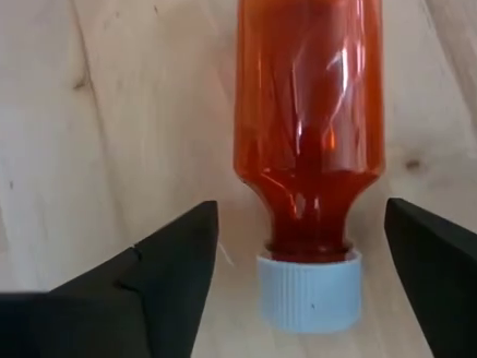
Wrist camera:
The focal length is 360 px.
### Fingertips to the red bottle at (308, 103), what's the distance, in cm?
Approx. 4 centimetres

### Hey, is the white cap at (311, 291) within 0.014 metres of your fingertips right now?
No

